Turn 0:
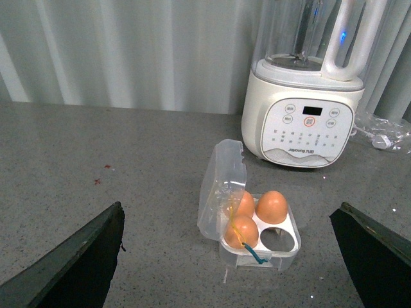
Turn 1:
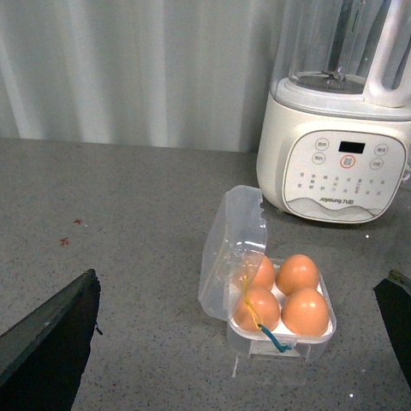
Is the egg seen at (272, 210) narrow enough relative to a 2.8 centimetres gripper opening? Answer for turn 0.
no
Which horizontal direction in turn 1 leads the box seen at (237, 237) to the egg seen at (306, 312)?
right
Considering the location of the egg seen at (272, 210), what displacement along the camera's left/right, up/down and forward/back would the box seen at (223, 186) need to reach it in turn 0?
right by 7.2 centimetres; down by 4.3 centimetres; forward by 9.8 centimetres
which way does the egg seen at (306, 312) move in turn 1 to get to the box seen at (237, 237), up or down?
up
